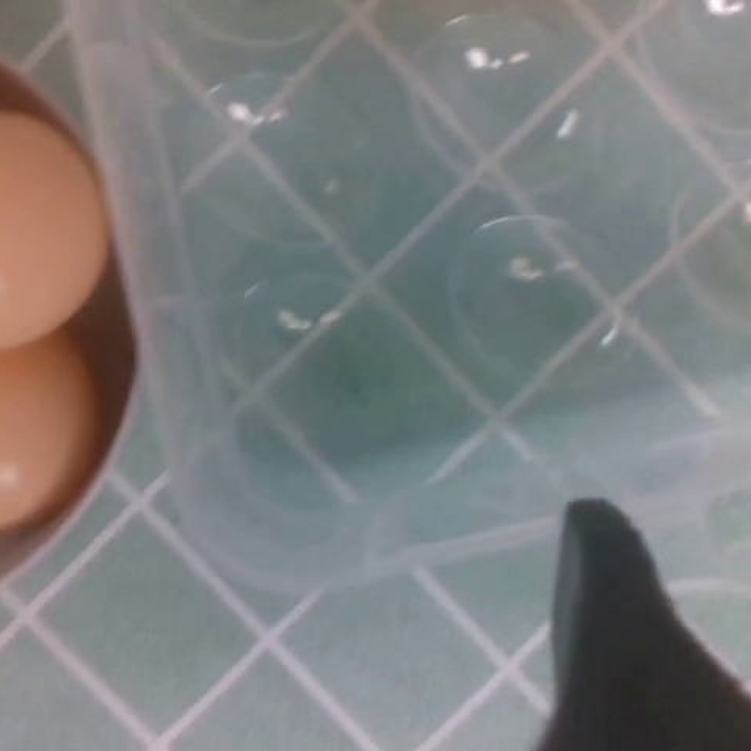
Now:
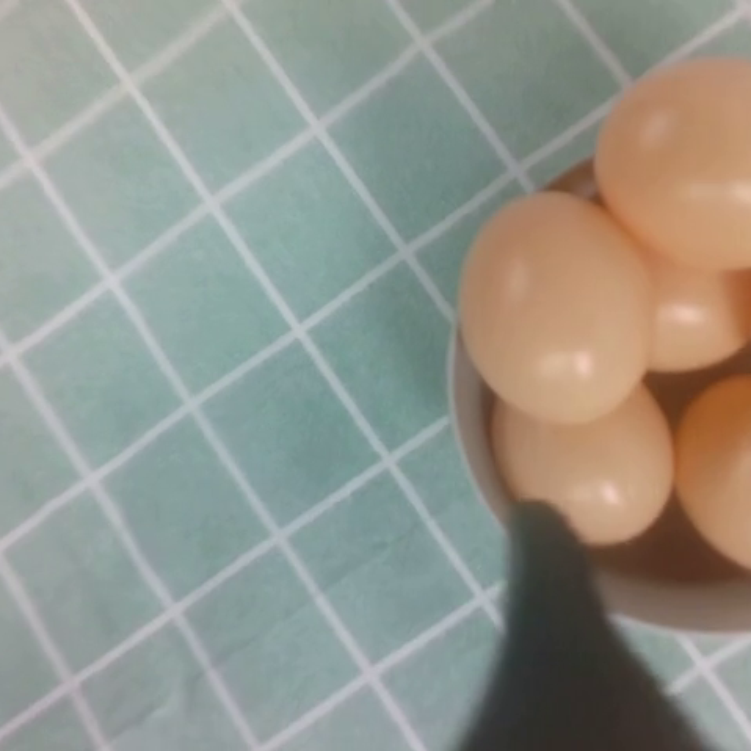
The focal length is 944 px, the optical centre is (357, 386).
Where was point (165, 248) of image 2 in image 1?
out of view
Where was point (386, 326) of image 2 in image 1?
out of view
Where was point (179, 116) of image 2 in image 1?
out of view
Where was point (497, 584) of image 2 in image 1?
out of view
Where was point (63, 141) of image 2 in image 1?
out of view
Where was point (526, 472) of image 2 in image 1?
out of view
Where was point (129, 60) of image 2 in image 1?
out of view
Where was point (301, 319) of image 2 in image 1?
out of view
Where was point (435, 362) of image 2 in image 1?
out of view
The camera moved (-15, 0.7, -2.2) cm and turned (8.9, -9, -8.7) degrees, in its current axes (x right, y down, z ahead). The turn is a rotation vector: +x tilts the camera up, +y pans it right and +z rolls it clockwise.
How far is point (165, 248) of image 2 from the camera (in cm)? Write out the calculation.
Match in image 1: out of view, so can't triangulate
Depth ≈ 30.4 cm
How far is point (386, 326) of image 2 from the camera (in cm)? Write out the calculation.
Match in image 1: out of view, so can't triangulate
Depth ≈ 29.0 cm
